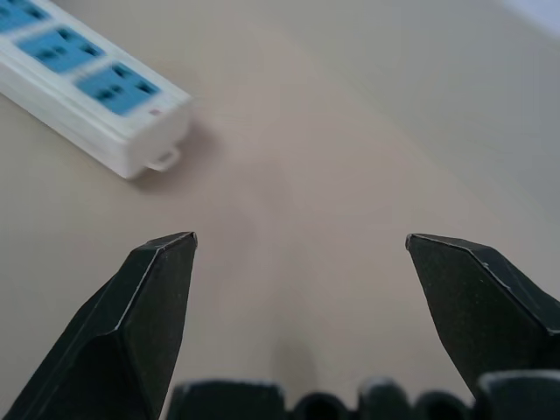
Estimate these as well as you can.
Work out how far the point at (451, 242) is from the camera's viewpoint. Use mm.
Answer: I'd say 84 mm.
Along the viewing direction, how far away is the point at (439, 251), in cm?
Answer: Close to 8.6 cm.
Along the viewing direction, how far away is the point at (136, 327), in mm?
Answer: It's about 62 mm away.
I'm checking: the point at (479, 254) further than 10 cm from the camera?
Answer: No
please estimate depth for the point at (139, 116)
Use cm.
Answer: Its depth is about 19.1 cm.
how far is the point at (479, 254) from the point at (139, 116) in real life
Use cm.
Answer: It comes to 17.8 cm.
